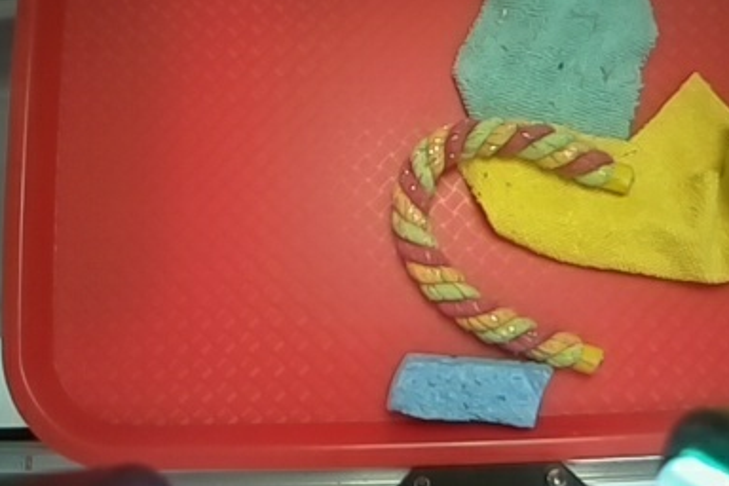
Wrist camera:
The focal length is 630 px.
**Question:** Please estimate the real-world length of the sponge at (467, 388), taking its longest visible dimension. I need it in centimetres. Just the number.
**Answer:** 6.4

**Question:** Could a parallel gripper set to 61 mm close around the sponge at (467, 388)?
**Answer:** yes

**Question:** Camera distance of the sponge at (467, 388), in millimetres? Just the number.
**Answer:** 264

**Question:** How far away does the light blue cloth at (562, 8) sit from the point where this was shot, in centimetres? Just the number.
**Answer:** 29.5

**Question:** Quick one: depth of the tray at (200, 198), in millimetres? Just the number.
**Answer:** 289

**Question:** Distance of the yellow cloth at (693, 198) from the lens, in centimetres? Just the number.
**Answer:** 27.8

